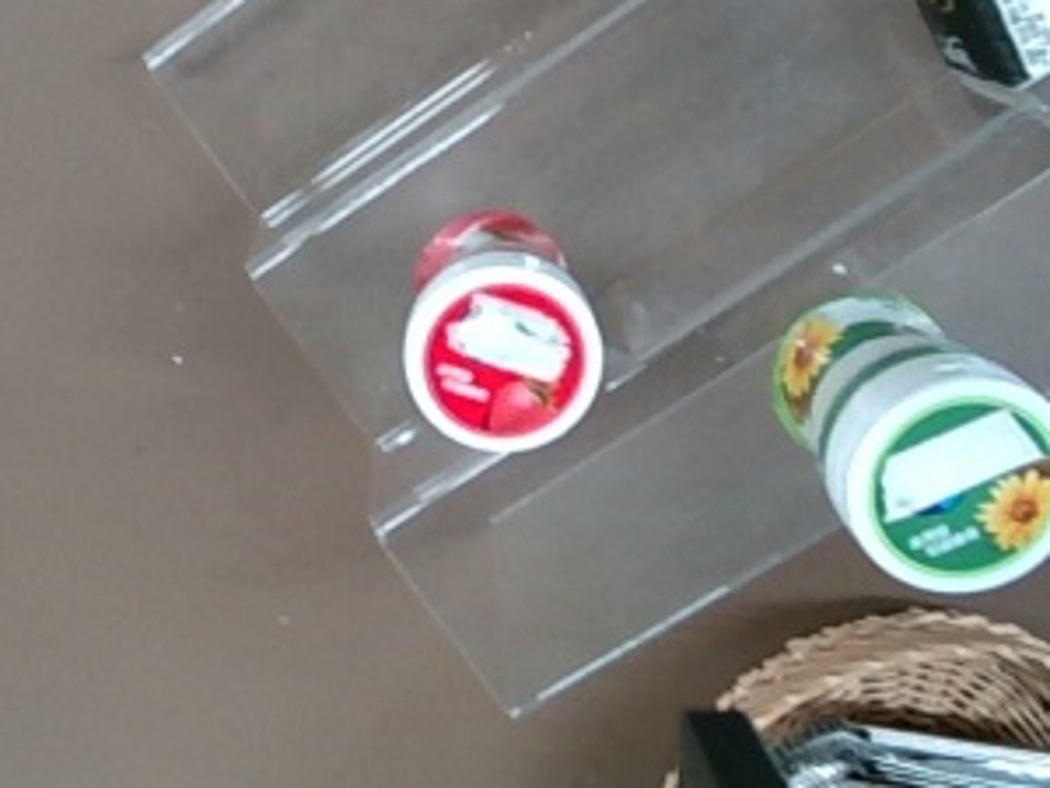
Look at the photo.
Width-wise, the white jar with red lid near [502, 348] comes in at 53mm.
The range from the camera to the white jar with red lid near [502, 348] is 372mm.
